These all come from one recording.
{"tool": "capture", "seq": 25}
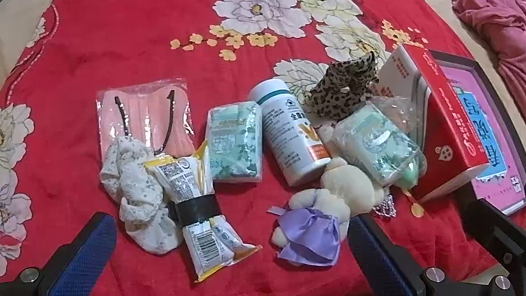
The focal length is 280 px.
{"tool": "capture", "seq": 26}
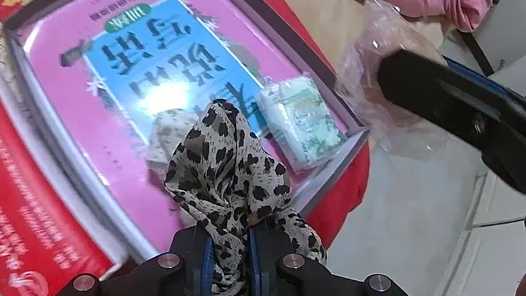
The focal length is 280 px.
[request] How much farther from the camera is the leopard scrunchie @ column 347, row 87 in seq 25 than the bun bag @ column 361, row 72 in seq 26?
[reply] 20.1 centimeters
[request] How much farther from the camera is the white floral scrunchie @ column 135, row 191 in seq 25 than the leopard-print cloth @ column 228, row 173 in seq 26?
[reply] 11.0 centimeters
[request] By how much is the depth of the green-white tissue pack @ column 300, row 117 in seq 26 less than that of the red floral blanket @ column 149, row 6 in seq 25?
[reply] 18.6 centimeters
